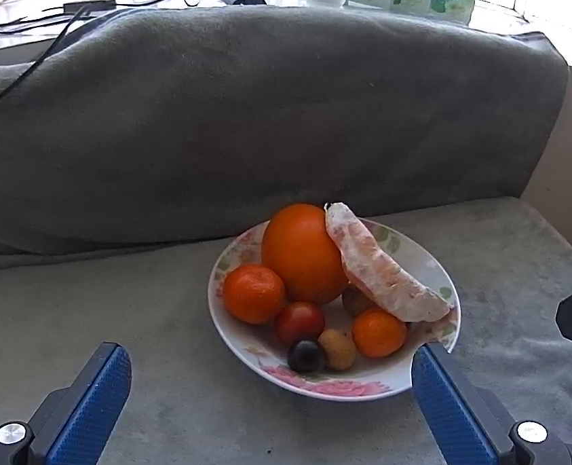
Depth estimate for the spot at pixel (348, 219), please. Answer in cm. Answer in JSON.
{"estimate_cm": 27}
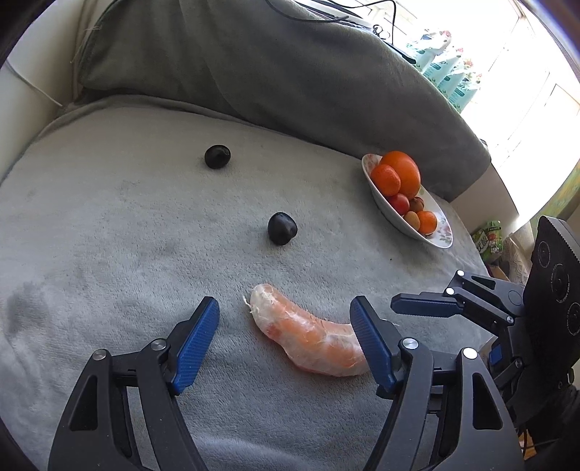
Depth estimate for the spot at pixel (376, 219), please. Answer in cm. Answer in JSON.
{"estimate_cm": 26}
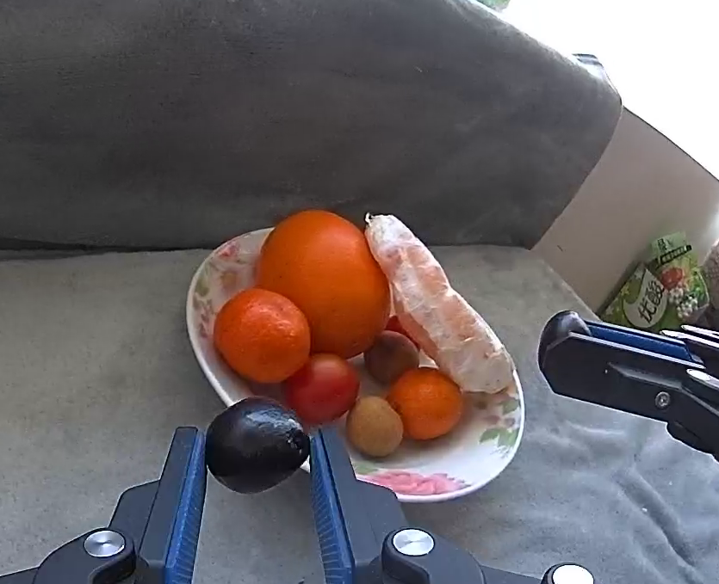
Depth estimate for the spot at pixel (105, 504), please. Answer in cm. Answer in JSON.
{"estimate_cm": 17}
